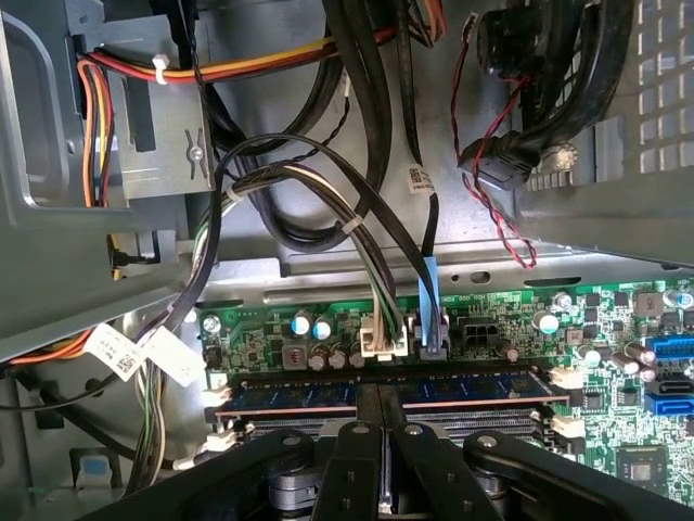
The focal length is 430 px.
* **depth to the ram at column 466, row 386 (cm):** 17.7
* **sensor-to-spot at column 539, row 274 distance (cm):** 19.5
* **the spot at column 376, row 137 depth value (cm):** 15.0
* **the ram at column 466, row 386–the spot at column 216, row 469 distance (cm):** 11.5
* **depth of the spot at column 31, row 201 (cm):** 10.9
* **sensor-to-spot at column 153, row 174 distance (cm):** 14.9
